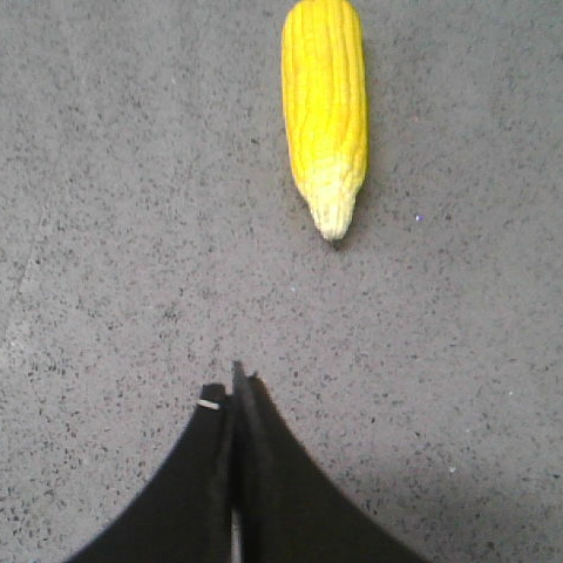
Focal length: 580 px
1. From where this photo was taken, how far away is the corn at (x=325, y=106)?
Options: 57.8 cm | 32.4 cm | 10.2 cm | 18.2 cm
32.4 cm
2. Work out whether, in its camera frame, the gripper shifts up or down to point straight at the corn at (x=325, y=106).
Options: up | down
up
3. lateral delta fingertips to the corn at (x=325, y=106)
Options: 5.1 cm to the left | 5.1 cm to the right
5.1 cm to the right
